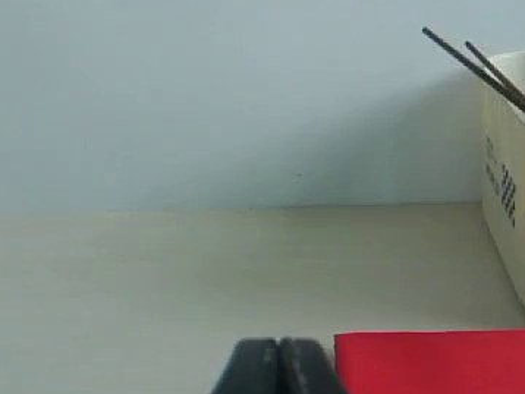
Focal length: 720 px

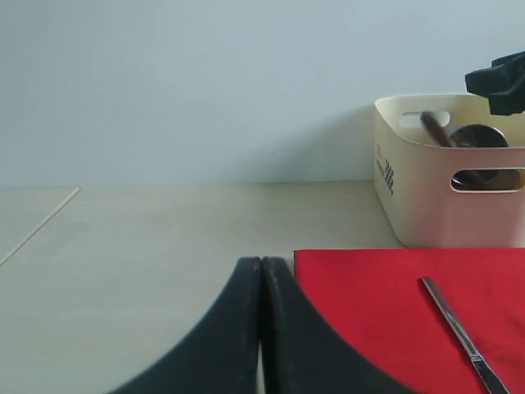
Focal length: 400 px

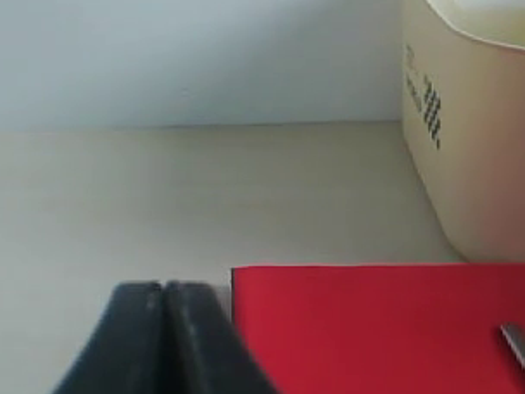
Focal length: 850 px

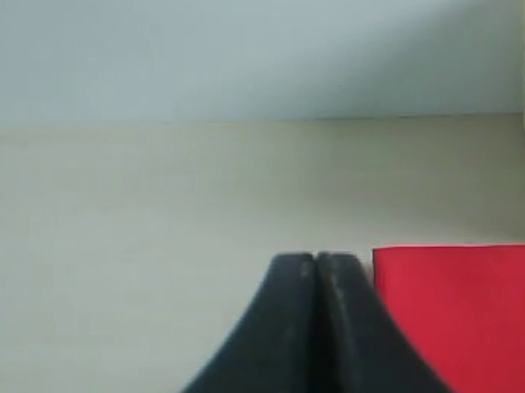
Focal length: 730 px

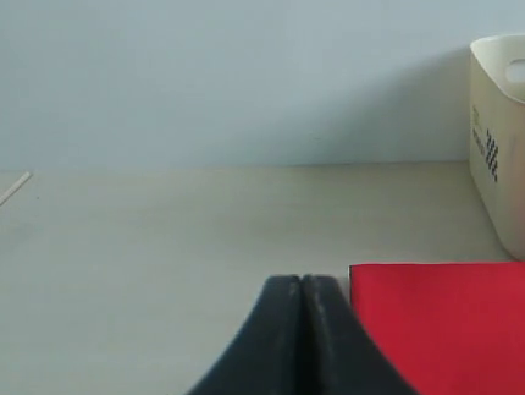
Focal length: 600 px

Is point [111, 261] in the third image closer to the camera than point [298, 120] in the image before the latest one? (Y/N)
Y
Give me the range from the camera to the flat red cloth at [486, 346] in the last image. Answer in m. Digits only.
0.382
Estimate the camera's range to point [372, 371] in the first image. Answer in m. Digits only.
0.424
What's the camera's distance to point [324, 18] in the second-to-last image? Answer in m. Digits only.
0.621
